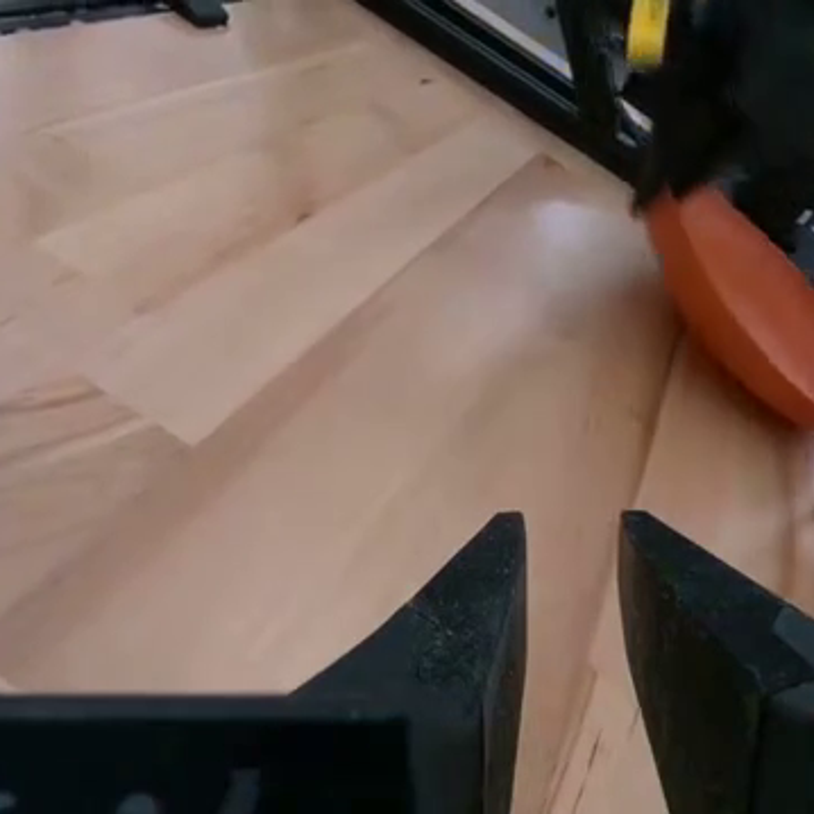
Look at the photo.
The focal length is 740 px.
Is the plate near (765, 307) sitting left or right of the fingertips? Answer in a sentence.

It's right for the plate.

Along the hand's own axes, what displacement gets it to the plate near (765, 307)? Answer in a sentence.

Go 15.4 cm to the right, 4.7 cm down and 37.5 cm forward.

